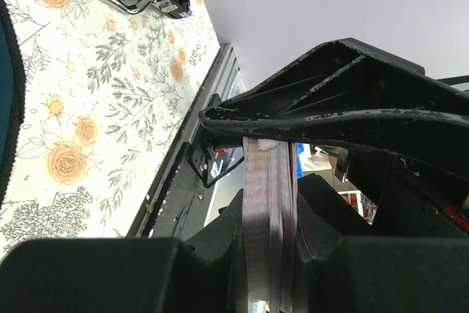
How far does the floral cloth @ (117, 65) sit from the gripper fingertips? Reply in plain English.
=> Approximately 12.0 in.
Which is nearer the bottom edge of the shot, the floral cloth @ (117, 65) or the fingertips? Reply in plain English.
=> The fingertips are closer to the bottom edge than the floral cloth @ (117, 65).
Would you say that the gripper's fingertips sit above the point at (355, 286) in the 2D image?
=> Yes.
